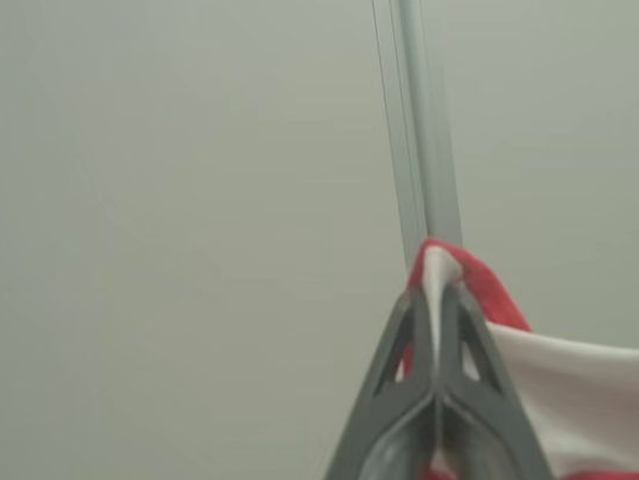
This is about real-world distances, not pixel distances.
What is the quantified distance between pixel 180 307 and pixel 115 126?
0.165 metres

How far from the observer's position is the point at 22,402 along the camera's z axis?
513mm

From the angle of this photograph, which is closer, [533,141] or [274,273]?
[274,273]

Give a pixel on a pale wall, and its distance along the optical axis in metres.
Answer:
(47, 170), 0.529 metres

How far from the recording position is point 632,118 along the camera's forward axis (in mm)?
691

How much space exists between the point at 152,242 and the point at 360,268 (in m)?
0.191

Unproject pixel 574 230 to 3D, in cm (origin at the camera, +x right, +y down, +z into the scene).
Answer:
(31.2, -1.3, 66.4)

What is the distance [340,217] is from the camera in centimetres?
58.9

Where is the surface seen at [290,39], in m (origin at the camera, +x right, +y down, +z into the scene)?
(-0.025, -0.195, 0.589)

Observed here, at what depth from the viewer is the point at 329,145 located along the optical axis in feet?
1.942

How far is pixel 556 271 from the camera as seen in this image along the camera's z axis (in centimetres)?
65.5

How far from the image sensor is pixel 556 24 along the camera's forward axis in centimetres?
67.3

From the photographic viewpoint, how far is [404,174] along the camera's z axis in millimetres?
615

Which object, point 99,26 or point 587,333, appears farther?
point 587,333

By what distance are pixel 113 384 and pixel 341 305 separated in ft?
0.688

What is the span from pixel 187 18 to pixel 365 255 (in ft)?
0.896

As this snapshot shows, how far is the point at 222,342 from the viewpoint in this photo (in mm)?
555
